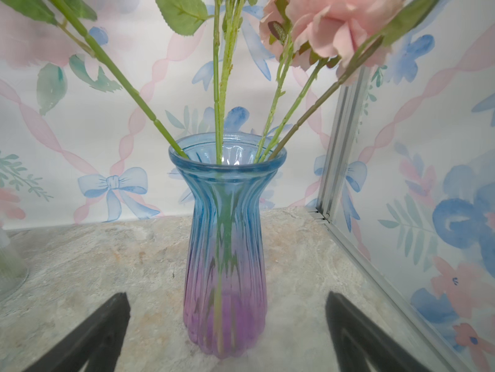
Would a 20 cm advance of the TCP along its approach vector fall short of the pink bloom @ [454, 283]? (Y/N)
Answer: N
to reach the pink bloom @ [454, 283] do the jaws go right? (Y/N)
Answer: Y
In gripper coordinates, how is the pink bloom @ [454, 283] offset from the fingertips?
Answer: 31.5 cm right / 15.2 cm down / 13.4 cm forward
